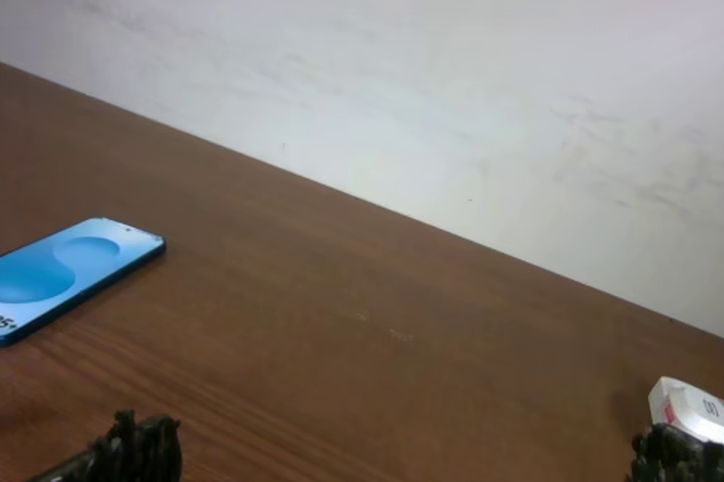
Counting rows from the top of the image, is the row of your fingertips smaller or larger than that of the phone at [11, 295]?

Larger

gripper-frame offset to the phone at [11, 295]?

Left by 27.3 cm, down by 8.0 cm, forward by 21.1 cm

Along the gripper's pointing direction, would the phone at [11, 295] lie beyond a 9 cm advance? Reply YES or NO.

YES

